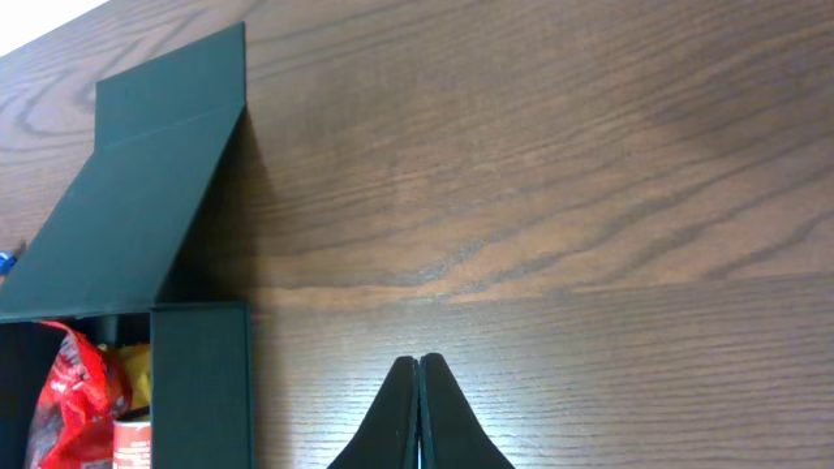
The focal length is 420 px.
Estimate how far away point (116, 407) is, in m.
0.308
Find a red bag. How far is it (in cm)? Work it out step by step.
Position in the image: (85, 392)
Edges: (41, 395), (129, 405)
Span in the image = √((129 - 41)² + (405 - 395)²) = 89 px
Actual span ≈ 6.8 cm
Depth = focal length · actual span / span in the image = 420 · 6.8 / 89 = 32.1 cm
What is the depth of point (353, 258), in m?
0.299
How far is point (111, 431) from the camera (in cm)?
30.7
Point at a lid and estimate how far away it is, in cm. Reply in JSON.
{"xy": [91, 269], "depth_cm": 30.2}
